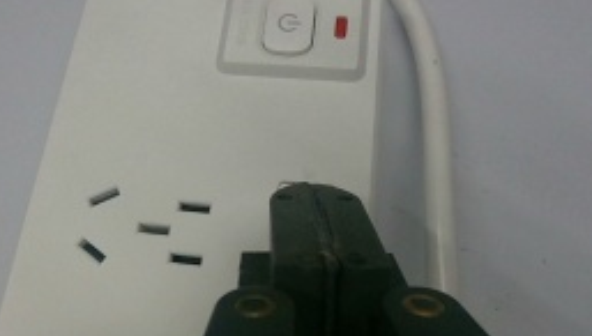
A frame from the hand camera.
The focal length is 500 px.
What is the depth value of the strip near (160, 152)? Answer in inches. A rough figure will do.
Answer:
5 in.
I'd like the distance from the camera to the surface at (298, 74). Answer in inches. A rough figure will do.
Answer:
5 in.
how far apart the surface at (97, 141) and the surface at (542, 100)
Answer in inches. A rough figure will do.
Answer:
5 in.
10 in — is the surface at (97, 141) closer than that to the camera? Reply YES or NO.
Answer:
YES.
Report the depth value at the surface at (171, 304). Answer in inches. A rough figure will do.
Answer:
4 in.
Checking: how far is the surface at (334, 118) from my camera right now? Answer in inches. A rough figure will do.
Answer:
5 in.
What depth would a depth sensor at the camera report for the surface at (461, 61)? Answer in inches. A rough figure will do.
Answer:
6 in.
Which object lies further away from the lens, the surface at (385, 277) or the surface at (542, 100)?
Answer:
The surface at (542, 100).
